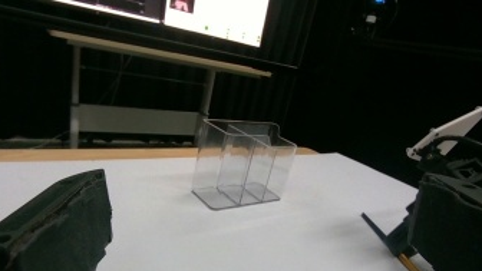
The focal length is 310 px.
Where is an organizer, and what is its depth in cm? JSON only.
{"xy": [244, 154], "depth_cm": 38.5}
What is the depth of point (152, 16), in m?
1.745
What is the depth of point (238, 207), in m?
0.418
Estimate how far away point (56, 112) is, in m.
2.000
